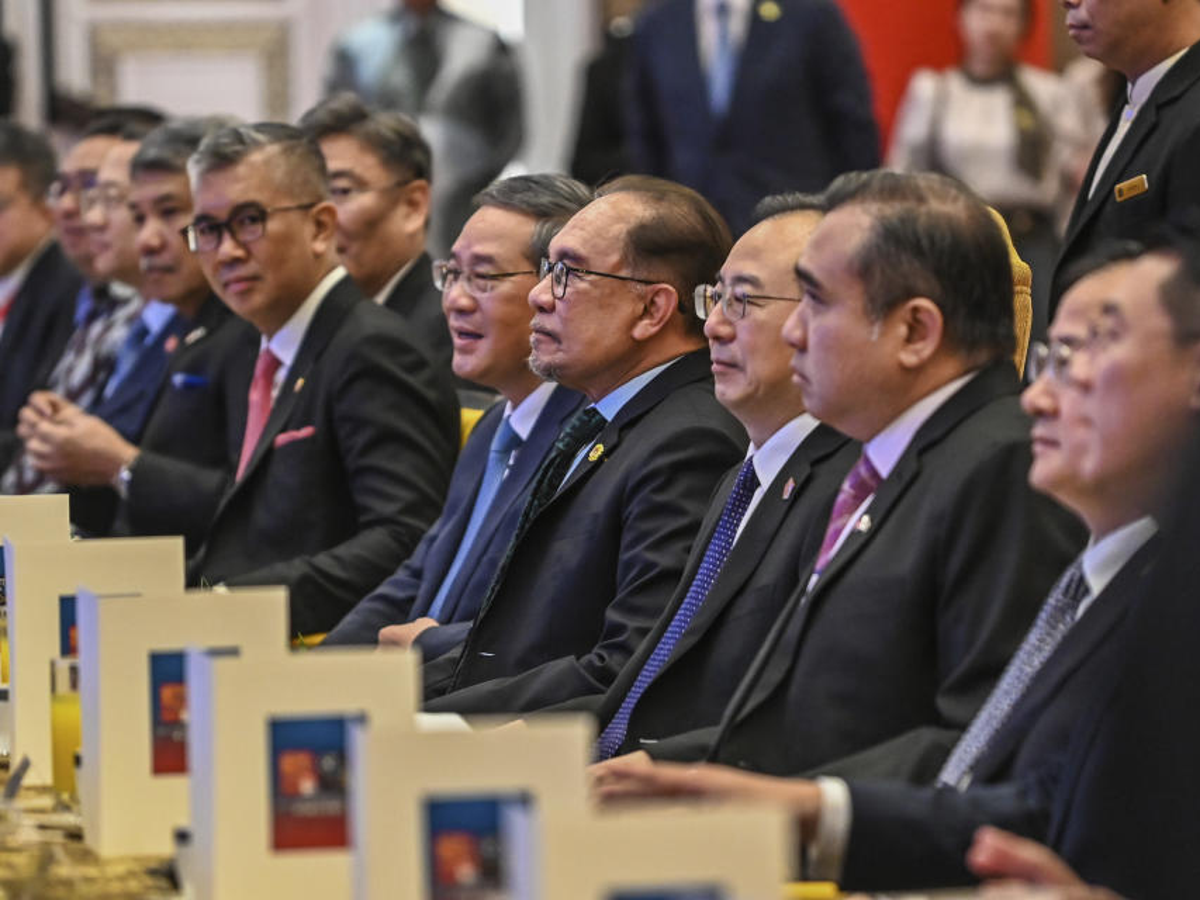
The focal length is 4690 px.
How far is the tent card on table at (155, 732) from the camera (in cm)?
521.9
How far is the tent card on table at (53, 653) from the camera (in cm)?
592.6
